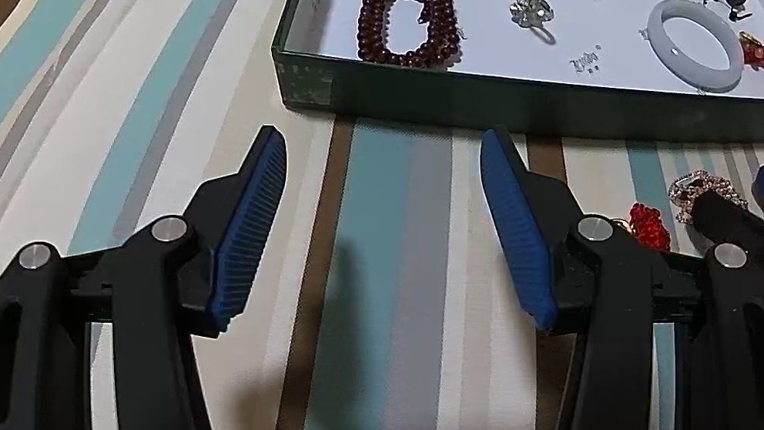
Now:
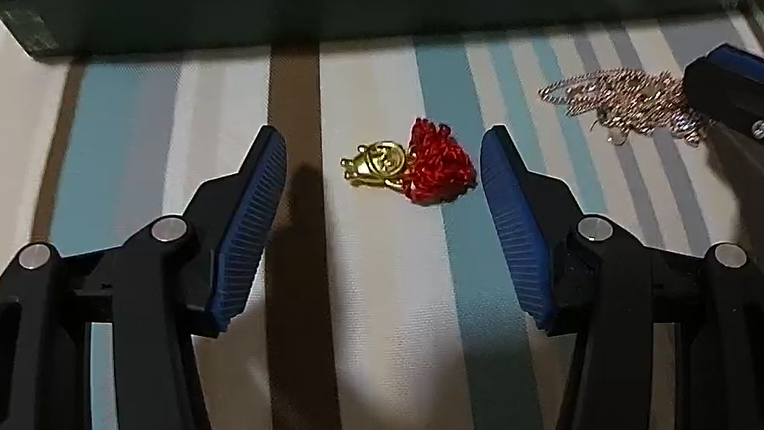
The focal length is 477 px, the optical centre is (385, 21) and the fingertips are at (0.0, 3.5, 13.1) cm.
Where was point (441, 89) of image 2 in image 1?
[645, 183]
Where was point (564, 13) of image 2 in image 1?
[719, 135]
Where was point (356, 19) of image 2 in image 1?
[588, 126]
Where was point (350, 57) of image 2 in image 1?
[582, 152]
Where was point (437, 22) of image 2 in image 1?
[641, 133]
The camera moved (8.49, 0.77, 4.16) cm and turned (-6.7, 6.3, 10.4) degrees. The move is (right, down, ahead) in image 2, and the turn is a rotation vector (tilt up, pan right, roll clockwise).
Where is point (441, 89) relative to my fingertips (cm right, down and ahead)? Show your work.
Same point in image 1: (645, 183)
Lens distortion: too large to triangulate
Depth by eye ≈ 15.5 cm
Right of the camera = (x - centre x) × depth / focal length = (441 - 385) × 15.5 / 477 = 1.8 cm
Down from the camera = (y - centre y) × depth / focal length = (89 - 21) × 15.5 / 477 = 2.2 cm
Offset = (right, down, depth) - fingertips = (1.8, 2.2, 15.5) - (0.0, 3.5, 13.1) = (1.8, -1.3, 2.4) cm
Between the fingers? no
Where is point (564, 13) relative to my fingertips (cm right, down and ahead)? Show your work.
Same point in image 1: (719, 135)
Lens distortion: too large to triangulate
Depth by eye ≈ 16.9 cm
Right of the camera ≈ 6.7 cm
Down from the camera ≈ -0.3 cm
Offset = (right, down, depth) - fingertips = (6.7, -0.3, 16.9) - (0.0, 3.5, 13.1) = (6.7, -3.8, 3.8) cm
Between the fingers? no
